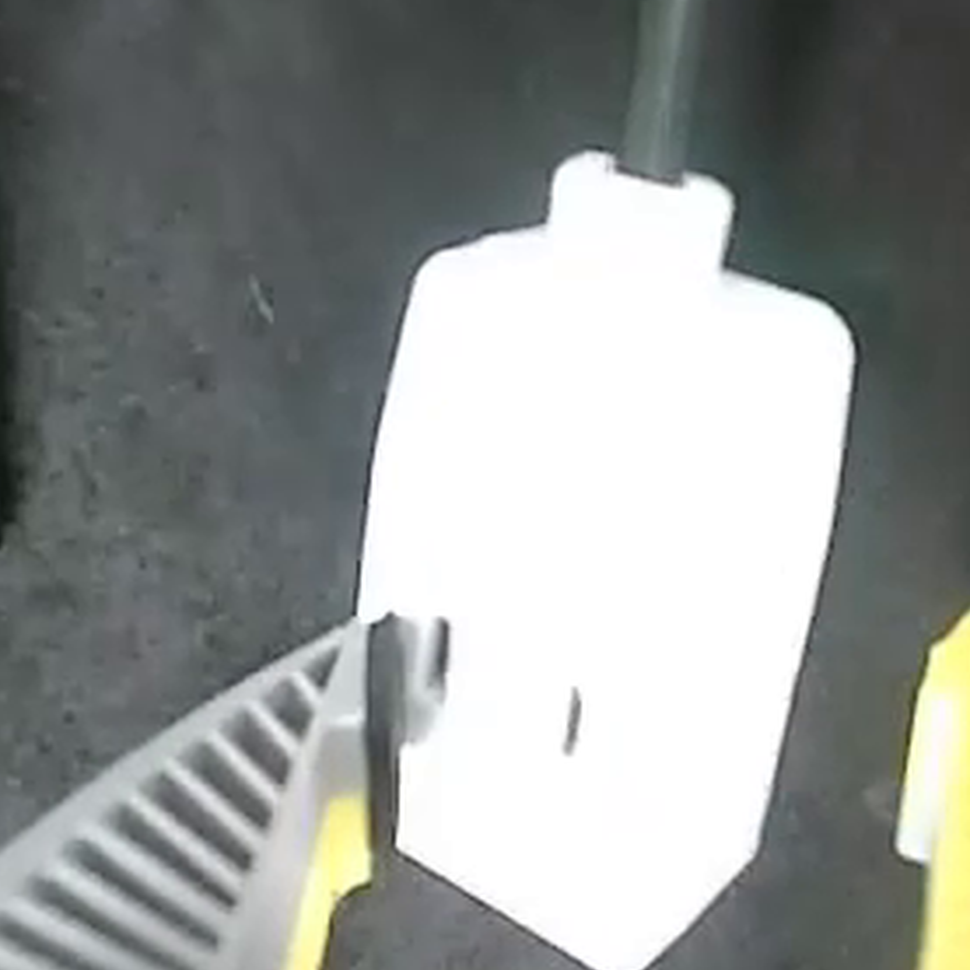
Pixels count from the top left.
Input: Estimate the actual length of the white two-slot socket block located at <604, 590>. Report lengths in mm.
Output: 53 millimetres
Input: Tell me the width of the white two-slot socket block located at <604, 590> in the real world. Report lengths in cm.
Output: 3.2 centimetres
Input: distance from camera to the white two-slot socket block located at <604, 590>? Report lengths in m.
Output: 0.107 metres
